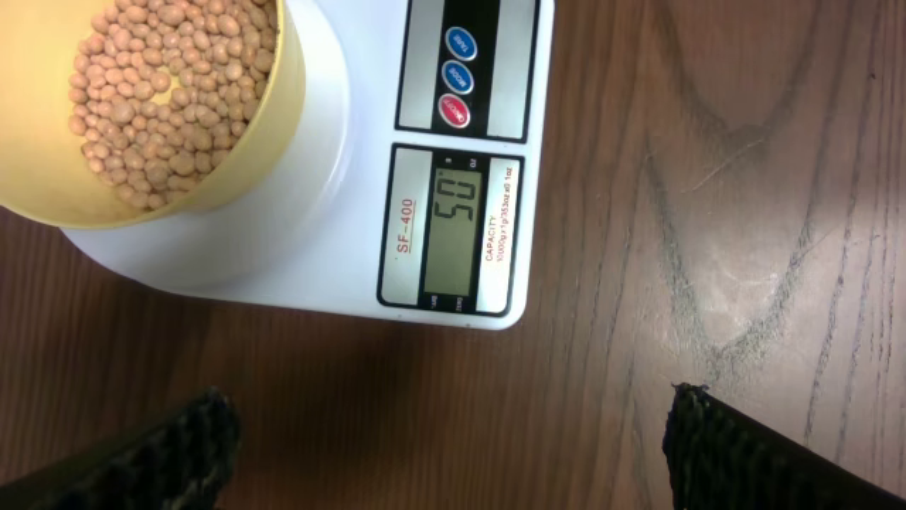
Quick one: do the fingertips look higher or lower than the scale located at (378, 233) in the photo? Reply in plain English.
In the photo, the fingertips appear lower than the scale located at (378, 233).

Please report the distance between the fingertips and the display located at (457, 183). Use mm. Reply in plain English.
Distance from the claw tips to the display is estimated at 120 mm.

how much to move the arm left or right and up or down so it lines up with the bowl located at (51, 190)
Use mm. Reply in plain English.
To line the gripper up with the bowl, it should move 140 mm left and 23 mm up.

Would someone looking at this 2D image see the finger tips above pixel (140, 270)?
No.

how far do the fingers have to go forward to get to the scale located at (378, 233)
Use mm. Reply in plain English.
To be level with the scale, the gripper must still advance 108 mm.

